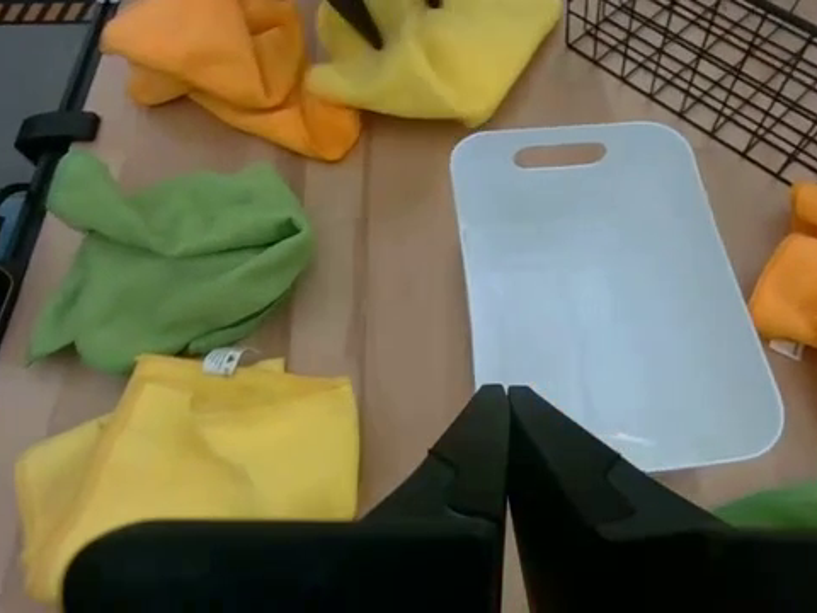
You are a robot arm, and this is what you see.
Query: Which sideways error, right or left from the camera's view, does the white tag near x=785, y=348 have when the gripper is the reference?
Result: Right.
Query: Does the part of the orange microfiber towel near x=210, y=50 lie within pixel columns 0 to width / 2?
Result: Yes.
Query: Facing the same way as the lens, would the white tray near x=611, y=324 be off to your right or left?
Result: Right.
